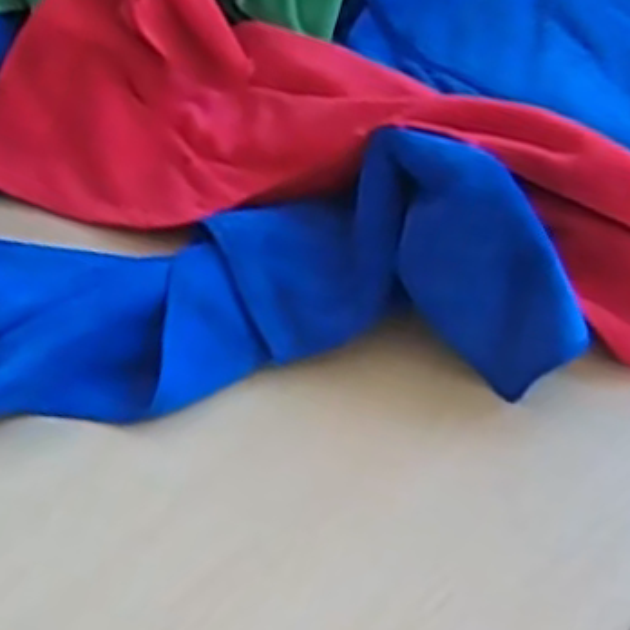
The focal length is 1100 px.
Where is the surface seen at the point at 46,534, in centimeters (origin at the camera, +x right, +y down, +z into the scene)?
(-13.2, 10.8, 53.8)

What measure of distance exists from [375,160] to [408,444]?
0.16 metres

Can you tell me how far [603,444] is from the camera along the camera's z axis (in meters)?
0.56

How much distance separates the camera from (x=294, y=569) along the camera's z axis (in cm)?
51.1

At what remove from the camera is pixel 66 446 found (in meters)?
0.57

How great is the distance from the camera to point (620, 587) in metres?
0.50

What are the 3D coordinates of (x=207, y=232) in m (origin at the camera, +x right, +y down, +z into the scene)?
(-0.061, -0.047, 0.627)

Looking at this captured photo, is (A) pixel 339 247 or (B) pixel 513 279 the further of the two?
(A) pixel 339 247

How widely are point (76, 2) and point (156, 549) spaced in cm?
36.7

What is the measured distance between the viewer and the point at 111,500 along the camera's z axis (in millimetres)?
549

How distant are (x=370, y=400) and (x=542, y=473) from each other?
0.10 m

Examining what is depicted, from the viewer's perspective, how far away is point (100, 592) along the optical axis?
51.2 centimetres

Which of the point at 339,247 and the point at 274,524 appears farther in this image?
the point at 339,247

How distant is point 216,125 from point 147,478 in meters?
0.28

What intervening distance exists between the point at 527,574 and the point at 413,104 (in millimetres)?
297

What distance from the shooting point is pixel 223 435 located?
0.56 m

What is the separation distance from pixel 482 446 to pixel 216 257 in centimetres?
18.1

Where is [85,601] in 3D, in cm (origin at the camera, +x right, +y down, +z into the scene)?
(-10.7, 13.4, 51.0)

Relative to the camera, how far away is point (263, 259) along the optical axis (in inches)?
24.05

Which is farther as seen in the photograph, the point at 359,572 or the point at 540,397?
the point at 540,397

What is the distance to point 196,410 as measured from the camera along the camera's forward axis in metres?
0.58
